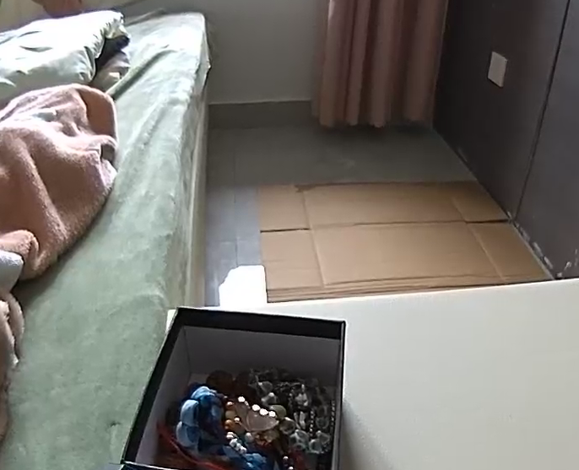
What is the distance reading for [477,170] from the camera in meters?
1.55

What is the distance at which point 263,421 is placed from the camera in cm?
26.3

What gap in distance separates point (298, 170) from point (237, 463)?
138.5 cm

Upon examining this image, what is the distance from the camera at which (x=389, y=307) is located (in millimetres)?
401

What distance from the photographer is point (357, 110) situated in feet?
5.66

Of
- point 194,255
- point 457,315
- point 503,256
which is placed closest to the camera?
point 457,315

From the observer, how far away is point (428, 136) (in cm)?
184.2

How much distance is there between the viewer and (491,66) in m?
1.40

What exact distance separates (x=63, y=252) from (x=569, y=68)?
1.09 metres

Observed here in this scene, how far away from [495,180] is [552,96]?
0.38m

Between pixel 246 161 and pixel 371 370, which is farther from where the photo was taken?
pixel 246 161

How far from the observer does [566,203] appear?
1080mm

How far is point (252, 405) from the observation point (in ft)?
0.89

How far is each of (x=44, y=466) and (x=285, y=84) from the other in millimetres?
1686

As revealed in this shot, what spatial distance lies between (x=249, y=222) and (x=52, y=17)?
1.03m

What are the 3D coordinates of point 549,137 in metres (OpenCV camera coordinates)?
(0.620, -0.256, 1.140)

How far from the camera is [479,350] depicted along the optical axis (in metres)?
0.36

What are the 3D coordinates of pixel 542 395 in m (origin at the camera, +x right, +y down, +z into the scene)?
(0.177, 0.110, 0.321)

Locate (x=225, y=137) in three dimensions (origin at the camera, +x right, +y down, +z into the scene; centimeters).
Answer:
(-22.6, -34.2, 179.9)

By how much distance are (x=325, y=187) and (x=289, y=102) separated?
1.631 feet

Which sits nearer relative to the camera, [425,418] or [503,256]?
[425,418]

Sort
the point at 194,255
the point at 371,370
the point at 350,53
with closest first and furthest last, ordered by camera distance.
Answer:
1. the point at 371,370
2. the point at 194,255
3. the point at 350,53

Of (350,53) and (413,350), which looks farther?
(350,53)
